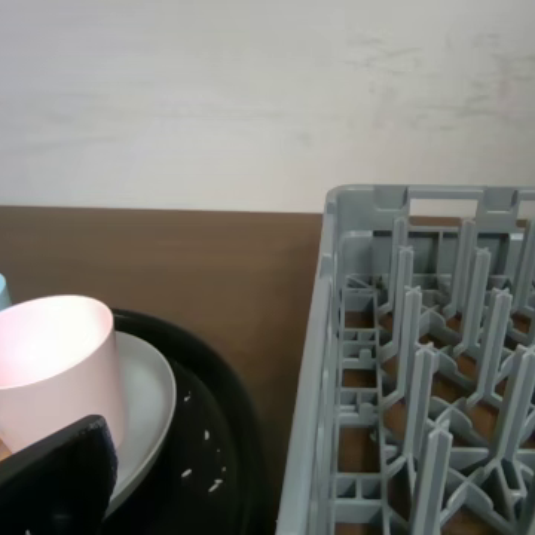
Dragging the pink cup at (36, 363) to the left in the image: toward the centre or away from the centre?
Away from the centre
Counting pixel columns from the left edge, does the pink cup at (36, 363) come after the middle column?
No
